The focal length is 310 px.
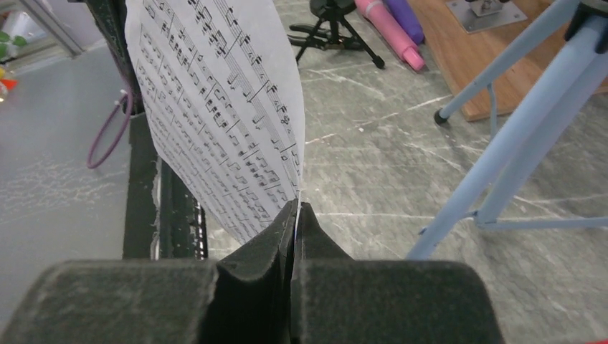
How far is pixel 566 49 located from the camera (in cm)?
14.2

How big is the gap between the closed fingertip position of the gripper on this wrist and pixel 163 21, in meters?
0.12

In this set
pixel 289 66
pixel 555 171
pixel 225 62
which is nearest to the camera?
pixel 289 66

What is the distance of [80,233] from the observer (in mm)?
465

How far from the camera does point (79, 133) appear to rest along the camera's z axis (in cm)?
59.5

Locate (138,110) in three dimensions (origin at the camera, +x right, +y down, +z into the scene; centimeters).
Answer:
(-32.8, -11.5, 59.3)

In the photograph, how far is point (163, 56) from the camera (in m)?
0.17

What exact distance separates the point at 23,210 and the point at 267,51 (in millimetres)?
616

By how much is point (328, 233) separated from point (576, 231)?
0.28 metres

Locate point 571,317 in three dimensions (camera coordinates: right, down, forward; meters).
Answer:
(0.255, 0.143, 0.300)

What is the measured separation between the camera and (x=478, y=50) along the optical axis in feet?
1.63

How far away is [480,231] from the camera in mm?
360

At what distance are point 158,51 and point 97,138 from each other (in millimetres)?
508

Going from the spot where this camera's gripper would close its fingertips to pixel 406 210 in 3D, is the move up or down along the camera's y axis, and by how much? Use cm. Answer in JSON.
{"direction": "down", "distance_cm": 3.1}

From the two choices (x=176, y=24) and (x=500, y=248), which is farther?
(x=500, y=248)

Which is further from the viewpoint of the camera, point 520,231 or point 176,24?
point 520,231

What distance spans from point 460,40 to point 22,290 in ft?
2.51

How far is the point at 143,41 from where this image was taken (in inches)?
6.95

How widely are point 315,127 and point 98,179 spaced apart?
37.3 centimetres

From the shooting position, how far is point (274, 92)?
13.2cm

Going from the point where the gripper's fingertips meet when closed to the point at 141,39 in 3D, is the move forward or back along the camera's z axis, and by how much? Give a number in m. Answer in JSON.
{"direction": "forward", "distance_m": 0.027}

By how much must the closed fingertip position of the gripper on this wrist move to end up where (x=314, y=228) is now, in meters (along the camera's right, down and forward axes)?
(0.007, 0.001, -0.042)

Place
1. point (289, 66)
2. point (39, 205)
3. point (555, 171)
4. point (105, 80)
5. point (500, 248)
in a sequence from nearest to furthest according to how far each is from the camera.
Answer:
point (289, 66) < point (500, 248) < point (555, 171) < point (39, 205) < point (105, 80)

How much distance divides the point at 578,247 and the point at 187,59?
0.42 m

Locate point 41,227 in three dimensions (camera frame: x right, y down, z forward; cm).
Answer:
(-42.3, 9.0, 48.6)

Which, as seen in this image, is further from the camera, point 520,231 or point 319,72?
point 319,72

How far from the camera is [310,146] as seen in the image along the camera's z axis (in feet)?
1.55
